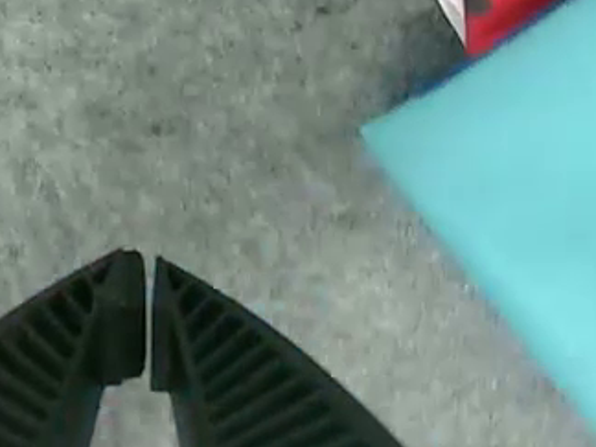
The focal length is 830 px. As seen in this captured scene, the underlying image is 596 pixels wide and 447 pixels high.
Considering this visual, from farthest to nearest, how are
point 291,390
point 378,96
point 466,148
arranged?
point 378,96
point 466,148
point 291,390

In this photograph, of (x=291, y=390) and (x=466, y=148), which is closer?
(x=291, y=390)

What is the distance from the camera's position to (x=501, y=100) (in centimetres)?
19.9

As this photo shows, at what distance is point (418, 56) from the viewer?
0.229 m

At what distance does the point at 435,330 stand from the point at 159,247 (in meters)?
0.089

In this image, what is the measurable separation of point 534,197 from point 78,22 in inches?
4.85

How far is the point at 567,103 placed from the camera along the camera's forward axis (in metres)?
0.198

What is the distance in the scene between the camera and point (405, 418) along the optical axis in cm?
27.7

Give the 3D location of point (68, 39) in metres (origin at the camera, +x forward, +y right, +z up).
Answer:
(0.212, -0.061, 0.049)

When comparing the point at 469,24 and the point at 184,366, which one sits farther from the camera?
the point at 469,24

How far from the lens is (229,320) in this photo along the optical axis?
0.118m

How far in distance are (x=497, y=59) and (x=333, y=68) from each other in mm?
47

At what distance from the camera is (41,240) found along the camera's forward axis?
234 millimetres

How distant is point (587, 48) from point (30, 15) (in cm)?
13.6

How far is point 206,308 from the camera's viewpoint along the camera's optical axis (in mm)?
121

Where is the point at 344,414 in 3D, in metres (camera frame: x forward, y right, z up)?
(0.100, 0.005, -0.022)

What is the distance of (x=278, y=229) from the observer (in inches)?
9.59

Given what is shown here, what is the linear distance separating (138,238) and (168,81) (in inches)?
1.87

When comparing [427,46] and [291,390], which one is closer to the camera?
[291,390]

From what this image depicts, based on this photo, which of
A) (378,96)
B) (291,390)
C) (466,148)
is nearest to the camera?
(291,390)

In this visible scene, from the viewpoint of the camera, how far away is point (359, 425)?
98mm

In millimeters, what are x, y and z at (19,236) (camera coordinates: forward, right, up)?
(233, -80, -4)

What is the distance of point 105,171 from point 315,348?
0.279 feet
